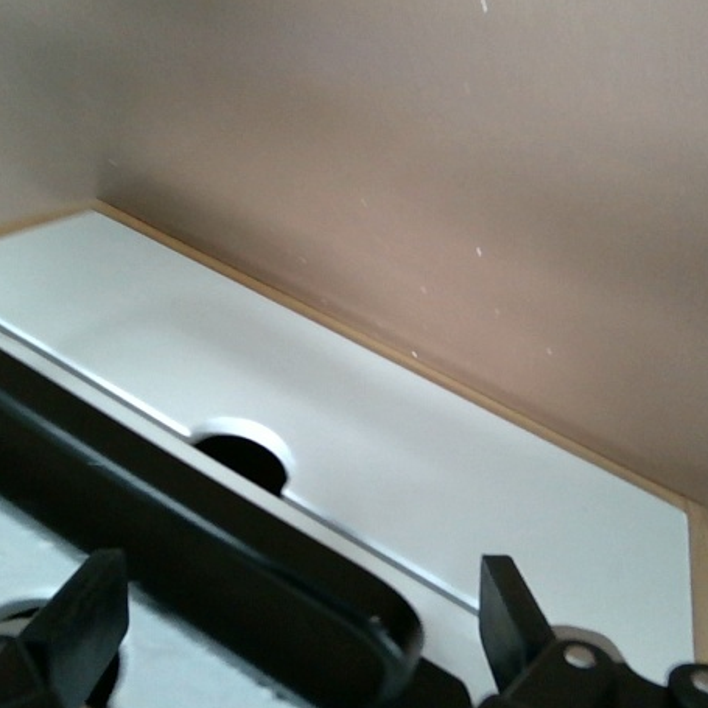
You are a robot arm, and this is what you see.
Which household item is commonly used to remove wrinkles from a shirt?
A clothes iron

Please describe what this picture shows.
The picture shows a tilted close-up of a white panel with a round cut-out and a long black bar in front of it, beside a brownish surface with light wood-coloured edging, with dark gripper parts at the bottom.

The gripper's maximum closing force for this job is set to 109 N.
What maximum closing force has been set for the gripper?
109 N

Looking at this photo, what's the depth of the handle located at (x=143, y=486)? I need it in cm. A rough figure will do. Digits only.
16

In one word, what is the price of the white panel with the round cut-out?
Unknown

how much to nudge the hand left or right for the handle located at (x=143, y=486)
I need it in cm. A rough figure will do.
4 left

